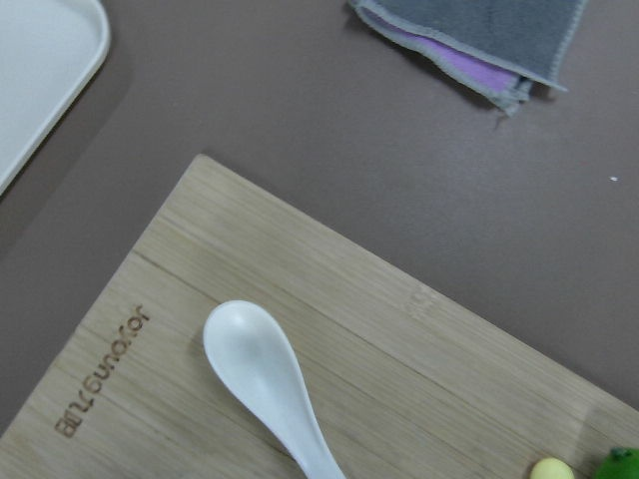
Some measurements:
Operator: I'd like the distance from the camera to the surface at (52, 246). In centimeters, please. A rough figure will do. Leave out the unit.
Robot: 25
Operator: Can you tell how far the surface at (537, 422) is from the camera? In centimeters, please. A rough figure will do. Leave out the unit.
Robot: 23
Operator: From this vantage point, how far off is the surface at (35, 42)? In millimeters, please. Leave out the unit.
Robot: 270
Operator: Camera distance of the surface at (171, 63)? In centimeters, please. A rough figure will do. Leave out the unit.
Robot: 27
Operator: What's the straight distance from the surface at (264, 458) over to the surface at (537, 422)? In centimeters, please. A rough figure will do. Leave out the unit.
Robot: 14
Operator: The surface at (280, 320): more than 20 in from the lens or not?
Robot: No
